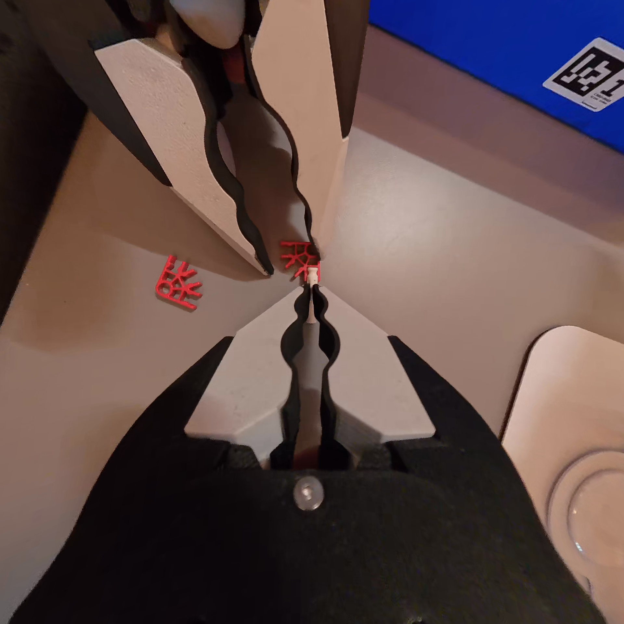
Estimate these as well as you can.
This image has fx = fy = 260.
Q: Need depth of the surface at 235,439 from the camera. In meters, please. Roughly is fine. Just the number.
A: 0.06
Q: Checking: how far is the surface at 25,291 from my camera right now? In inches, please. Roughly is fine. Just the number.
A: 6
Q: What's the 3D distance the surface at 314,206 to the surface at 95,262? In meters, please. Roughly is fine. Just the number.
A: 0.13
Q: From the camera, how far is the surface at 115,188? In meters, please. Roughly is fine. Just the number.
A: 0.15
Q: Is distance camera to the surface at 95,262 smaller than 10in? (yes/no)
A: yes
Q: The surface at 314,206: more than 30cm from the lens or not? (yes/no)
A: no
